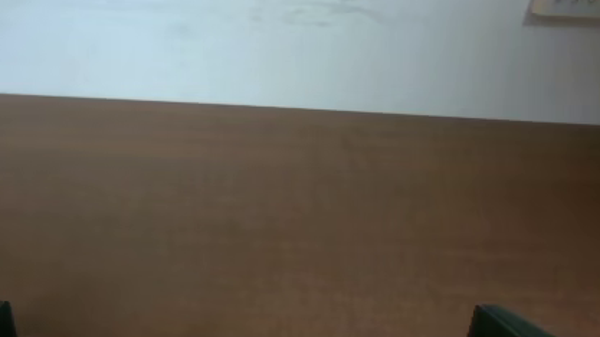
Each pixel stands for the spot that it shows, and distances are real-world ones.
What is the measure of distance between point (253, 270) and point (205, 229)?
62 mm

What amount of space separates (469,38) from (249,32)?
0.272m

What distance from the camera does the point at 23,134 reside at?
19.40 inches

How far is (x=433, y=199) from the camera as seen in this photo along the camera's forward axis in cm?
47.4

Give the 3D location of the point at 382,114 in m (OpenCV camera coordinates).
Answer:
(0.107, -0.073, 0.644)

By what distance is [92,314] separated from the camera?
0.981 ft

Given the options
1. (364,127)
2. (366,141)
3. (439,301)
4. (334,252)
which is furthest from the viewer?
(364,127)

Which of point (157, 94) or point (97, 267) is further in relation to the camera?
point (157, 94)

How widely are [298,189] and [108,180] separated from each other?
18.5 cm

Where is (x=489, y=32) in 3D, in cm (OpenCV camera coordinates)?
(23.0, -16.7, 60.0)

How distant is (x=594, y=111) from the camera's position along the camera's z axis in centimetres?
67.1

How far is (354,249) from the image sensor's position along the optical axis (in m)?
0.393

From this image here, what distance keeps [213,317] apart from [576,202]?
386mm

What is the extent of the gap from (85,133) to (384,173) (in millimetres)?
338

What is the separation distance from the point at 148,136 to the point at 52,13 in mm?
200

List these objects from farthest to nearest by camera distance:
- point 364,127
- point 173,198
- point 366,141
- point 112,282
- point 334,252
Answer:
1. point 364,127
2. point 366,141
3. point 173,198
4. point 334,252
5. point 112,282

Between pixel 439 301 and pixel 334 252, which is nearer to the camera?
pixel 439 301

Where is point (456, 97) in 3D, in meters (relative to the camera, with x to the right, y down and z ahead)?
(0.204, -0.095, 0.644)

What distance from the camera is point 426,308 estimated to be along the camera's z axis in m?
0.346

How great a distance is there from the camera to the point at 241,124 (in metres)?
0.573

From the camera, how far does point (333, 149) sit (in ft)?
1.778

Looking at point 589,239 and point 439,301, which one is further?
point 589,239

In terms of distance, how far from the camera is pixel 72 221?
377 mm
